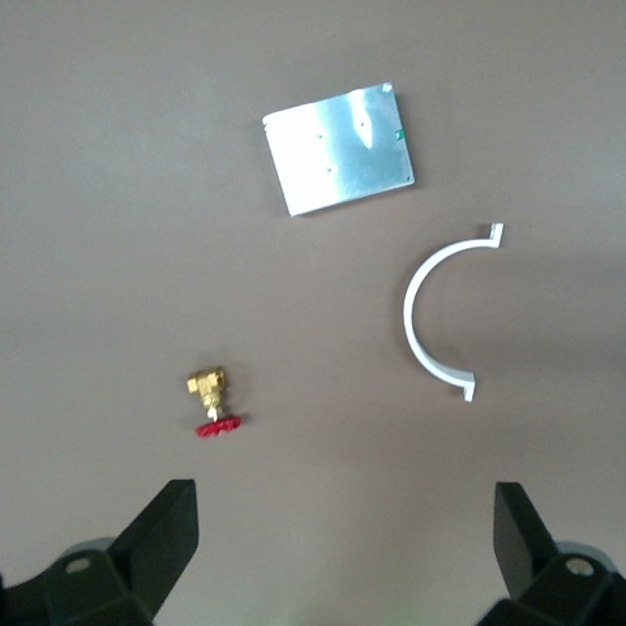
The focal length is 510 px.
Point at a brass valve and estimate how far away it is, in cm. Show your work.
Position in the image: (210, 398)
Endpoints: (204, 370), (214, 422)
Size in the image = √((214 − 204)² + (422 − 370)²) = 53 px
Physical size ≈ 6.1 cm
Distance from the camera = focal length × physical size ÷ size in the image = 510 × 6.1 ÷ 53 = 58.7 cm
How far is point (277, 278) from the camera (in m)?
0.565
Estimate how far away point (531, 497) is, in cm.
63.1
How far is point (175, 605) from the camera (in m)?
0.658
